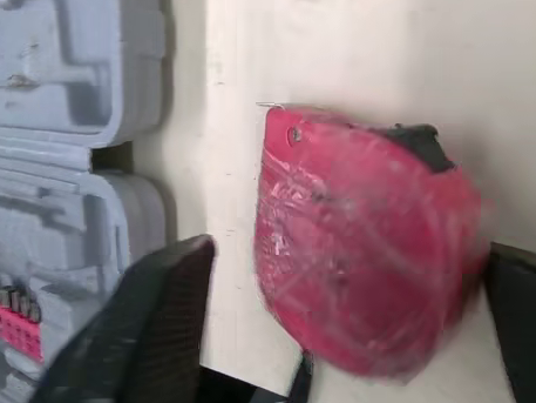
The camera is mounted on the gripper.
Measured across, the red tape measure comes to 0.050 m.
